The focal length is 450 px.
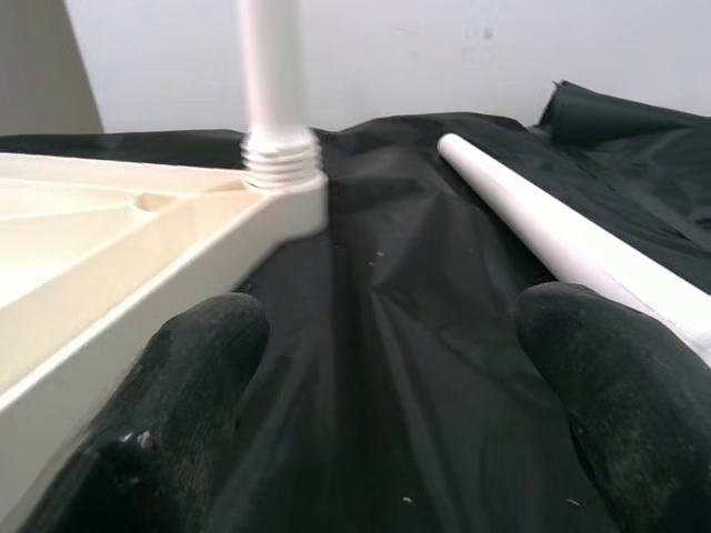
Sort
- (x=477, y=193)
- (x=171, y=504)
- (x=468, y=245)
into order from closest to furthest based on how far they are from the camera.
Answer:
(x=171, y=504)
(x=468, y=245)
(x=477, y=193)

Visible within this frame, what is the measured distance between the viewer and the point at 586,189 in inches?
12.09

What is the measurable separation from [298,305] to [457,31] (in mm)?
433

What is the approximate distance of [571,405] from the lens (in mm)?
81

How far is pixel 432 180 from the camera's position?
0.331 meters

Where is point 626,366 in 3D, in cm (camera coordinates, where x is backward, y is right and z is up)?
(-6.8, 4.1, -1.7)

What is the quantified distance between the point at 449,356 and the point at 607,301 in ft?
0.282

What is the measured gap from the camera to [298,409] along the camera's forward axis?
14.1cm

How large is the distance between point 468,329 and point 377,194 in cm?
14.8

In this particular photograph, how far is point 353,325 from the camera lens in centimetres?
17.7

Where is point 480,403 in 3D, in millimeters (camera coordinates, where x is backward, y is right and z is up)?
(-140, 39, -45)

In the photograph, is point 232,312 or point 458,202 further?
point 458,202

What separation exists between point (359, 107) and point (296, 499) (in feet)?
1.558

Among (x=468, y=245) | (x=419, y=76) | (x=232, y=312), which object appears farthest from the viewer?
(x=419, y=76)

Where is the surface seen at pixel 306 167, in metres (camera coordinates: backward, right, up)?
(-0.240, -0.026, 0.048)

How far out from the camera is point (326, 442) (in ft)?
0.430

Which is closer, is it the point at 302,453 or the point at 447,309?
the point at 302,453

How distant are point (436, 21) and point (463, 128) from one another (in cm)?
13.7

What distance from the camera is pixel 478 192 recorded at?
30.0 centimetres

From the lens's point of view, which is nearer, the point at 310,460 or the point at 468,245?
the point at 310,460

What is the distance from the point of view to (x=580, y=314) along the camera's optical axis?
79 millimetres

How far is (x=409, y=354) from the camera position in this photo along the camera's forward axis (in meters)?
0.162

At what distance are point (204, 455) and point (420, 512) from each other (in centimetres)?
6.5
